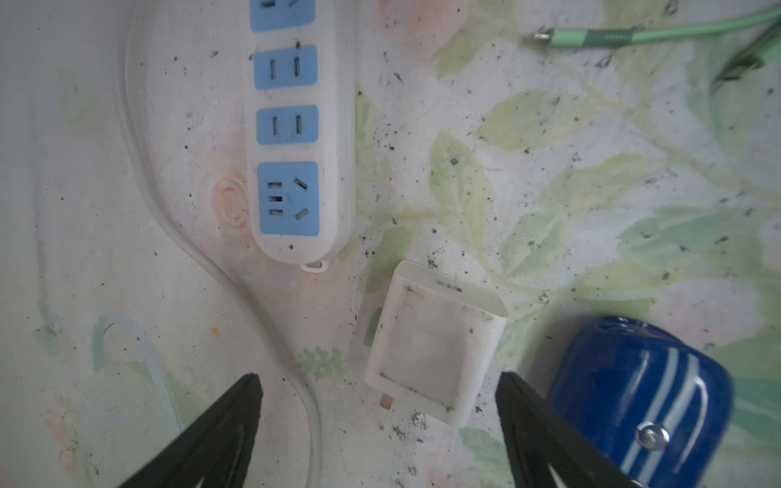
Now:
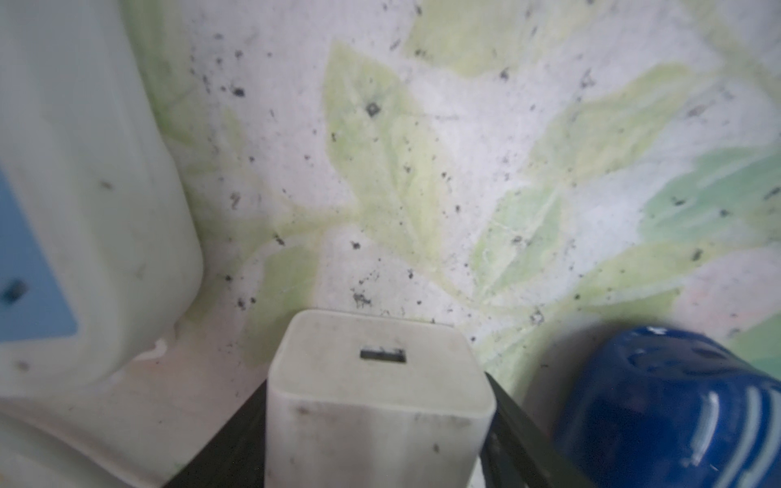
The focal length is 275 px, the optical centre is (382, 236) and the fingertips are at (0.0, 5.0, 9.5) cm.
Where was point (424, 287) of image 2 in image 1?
[470, 263]
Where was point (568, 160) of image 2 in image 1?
[565, 200]
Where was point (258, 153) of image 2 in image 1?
[394, 176]
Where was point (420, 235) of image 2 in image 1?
[471, 231]
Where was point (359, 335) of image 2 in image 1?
[436, 276]
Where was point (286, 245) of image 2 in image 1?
[397, 224]
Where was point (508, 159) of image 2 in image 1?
[527, 195]
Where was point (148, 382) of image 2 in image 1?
[307, 290]
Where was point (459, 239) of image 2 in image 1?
[494, 237]
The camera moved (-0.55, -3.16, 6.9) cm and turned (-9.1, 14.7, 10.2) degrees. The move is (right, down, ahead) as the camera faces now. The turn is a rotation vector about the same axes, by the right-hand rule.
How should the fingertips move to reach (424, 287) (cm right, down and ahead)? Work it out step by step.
Same point in image 1: (470, 263)
Lens distortion: small
Without the rotation = (470, 263) rotated by (9.1, -14.7, -10.2) degrees = (396, 210)
Disparity in y = 210 − 287 = -77 px
Pixels from centre = 210 − 236 = -26 px
Depth = (focal length × move down − pixels from centre × move ahead) ÷ disparity = (275 × (-3.16) − (-26) × 6.9) ÷ (-77) = (-869 − (-179.4)) ÷ (-77) = -689.6 ÷ (-77) = 9.0 cm
Right of the camera = (x − centre x) × depth ÷ focal length = (424 − 382) × 9.0 ÷ 275 = 1.4 cm
Down from the camera = (y − centre y) × depth ÷ focal length = (287 − 236) × 9.0 ÷ 275 = 1.7 cm
Offset = (right, down, depth) − fingertips = (1.4, 1.7, 9.0) − (0.0, 5.0, 9.5) = (1.4, -3.3, -0.5) cm
Between the fingers? no
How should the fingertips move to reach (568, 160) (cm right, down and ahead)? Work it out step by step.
Same point in image 1: (565, 200)
Lens distortion: small
Without the rotation = (565, 200) rotated by (9.1, -14.7, -10.2) degrees = (470, 138)
Disparity in x = 470 − 568 = -98 px
Pixels from centre = 470 − 382 = 88 px
Depth = (focal length × move right − pixels from centre × move ahead) ÷ disparity = (275 × (-0.55) − 88 × 6.9) ÷ (-98) = (-151.25 − 607.2) ÷ (-98) = -758.45 ÷ (-98) = 7.7 cm
Right of the camera ≈ 5.3 cm
Down from the camera ≈ -2.0 cm
Offset = (right, down, depth) − fingertips = (5.3, -2.0, 7.7) − (0.0, 5.0, 9.5) = (5.3, -7.0, -1.8) cm
Between the fingers? no
